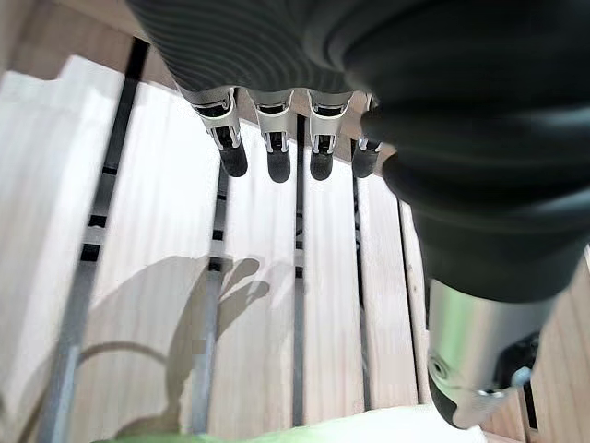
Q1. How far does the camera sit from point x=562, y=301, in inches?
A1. 11.6

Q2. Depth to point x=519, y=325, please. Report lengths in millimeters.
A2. 82

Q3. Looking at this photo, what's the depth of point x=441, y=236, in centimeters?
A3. 7.4

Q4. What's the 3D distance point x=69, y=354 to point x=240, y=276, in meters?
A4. 0.120

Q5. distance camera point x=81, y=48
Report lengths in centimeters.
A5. 21.0

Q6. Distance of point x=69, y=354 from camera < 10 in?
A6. yes

